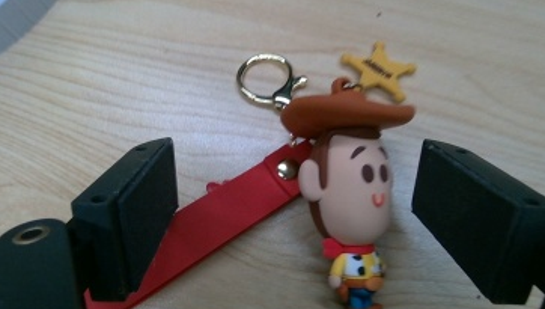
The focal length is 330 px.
whats closer to the camera the cowboy keychain @ (350, 193) or the point at (447, 106) -> The cowboy keychain @ (350, 193)
Which is closest to the camera between the point at (420, 202) and the point at (503, 148)? -> The point at (420, 202)
The point at (110, 52) is how far from the cowboy keychain @ (350, 193), in metres? -> 0.118 m
Along the viewing direction, how far away is the point at (395, 264), in metres? -> 0.106 m
what's the gap in depth from the point at (482, 172) to the point at (194, 41)
Answer in metres. -> 0.069 m
Say whether the point at (110, 52) is located less than 0.2 m from the camera that shot this. True or false? -> True
